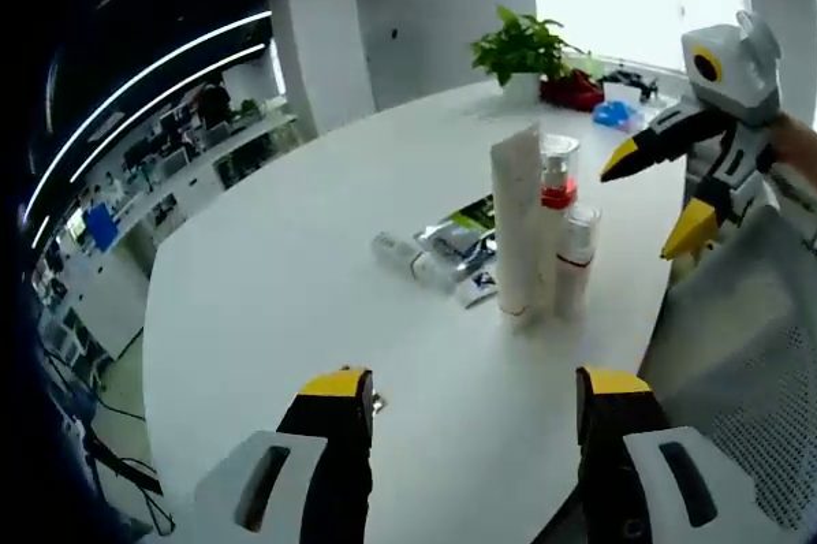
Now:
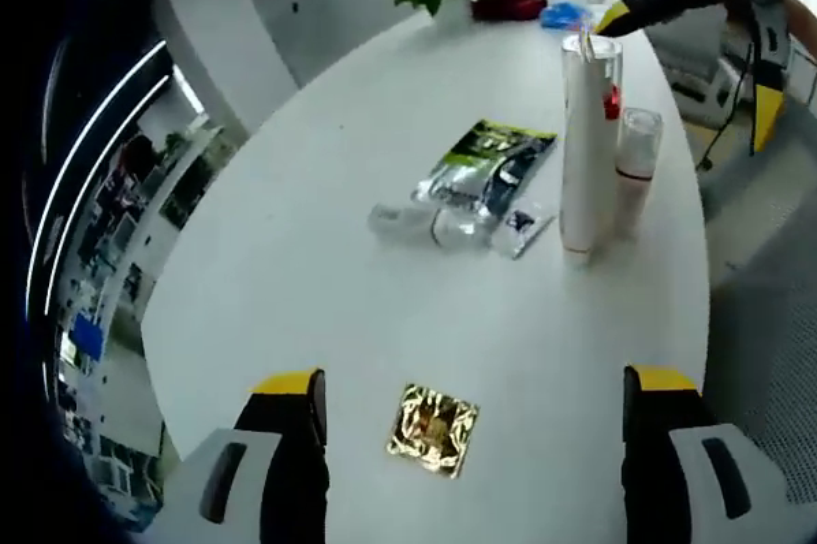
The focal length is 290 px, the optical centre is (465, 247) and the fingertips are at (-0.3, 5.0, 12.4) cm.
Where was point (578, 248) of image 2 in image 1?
[508, 310]
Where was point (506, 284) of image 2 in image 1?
[452, 329]
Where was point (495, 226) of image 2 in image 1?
[463, 278]
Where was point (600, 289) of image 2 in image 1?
[524, 352]
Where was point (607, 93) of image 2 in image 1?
[558, 185]
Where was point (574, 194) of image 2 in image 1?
[502, 264]
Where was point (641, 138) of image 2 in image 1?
[577, 228]
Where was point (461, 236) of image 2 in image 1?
[432, 276]
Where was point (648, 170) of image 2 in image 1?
[582, 258]
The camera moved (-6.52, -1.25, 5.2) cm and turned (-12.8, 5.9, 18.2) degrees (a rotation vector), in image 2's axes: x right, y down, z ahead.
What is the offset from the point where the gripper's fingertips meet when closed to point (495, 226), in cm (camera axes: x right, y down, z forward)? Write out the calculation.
Match in image 1: (463, 278)
Lens distortion: small
Corrected for the turn = (463, 278) rotated by (12.8, -5.9, -18.2) degrees = (433, 218)
Shift in x = 433 - 495 = -62 px
Pixels from centre = 433 - 465 = -32 px
Depth = (focal length × move right - pixels from centre × move ahead) / shift = (290 × (-6.52) - (-32) × 5.2) / (-62) = (-1890.8 - (-166.4)) / (-62) = -1724.4 / (-62) = 27.8 cm
Right of the camera = (x - centre x) × depth / focal length = (495 - 465) × 27.8 / 290 = 2.9 cm
Down from the camera = (y - centre y) × depth / focal length = (226 - 247) × 27.8 / 290 = -2.0 cm
Offset = (right, down, depth) - fingertips = (2.9, -2.0, 27.8) - (-0.3, 5.0, 12.4) = (3.2, -7.0, 15.4) cm
Is that point where the fingertips would close? no
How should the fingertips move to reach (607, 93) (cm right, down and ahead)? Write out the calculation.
Match in image 1: (558, 185)
Lens distortion: too large to triangulate
Estimated depth ≈ 14.9 cm
Right of the camera ≈ 9.0 cm
Down from the camera ≈ -9.8 cm
Offset = (right, down, depth) - fingertips = (9.0, -9.8, 14.9) - (-0.3, 5.0, 12.4) = (9.3, -14.8, 2.5) cm
Is that point where the fingertips would close? no
